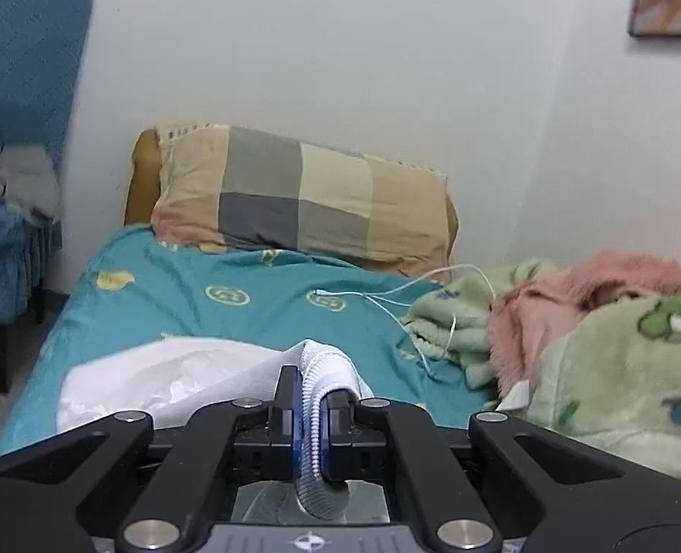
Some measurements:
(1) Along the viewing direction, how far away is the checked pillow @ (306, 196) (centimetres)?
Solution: Around 114.1 cm.
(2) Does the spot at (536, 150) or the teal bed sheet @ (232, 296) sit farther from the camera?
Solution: The spot at (536, 150).
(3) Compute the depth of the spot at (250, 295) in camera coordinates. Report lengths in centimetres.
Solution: Around 88.5 cm.
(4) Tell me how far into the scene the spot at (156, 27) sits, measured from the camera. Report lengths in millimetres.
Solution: Around 1176 mm.
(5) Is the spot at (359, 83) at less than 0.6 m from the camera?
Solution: No.
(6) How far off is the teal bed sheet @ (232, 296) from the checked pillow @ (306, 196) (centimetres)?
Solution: Around 36.4 cm.
